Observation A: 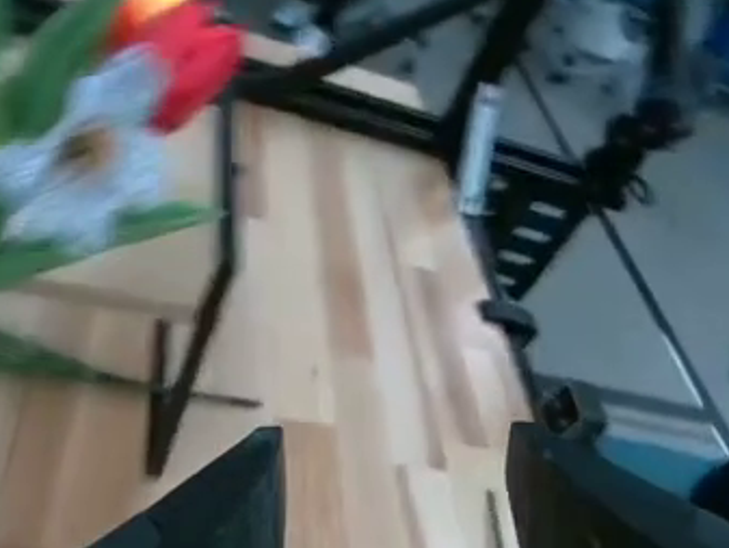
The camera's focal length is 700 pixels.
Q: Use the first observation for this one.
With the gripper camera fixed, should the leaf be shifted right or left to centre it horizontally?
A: right
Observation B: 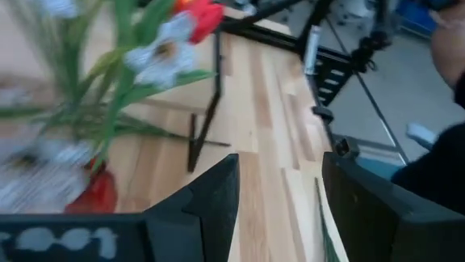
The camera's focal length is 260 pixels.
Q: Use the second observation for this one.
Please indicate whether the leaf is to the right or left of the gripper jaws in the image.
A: left
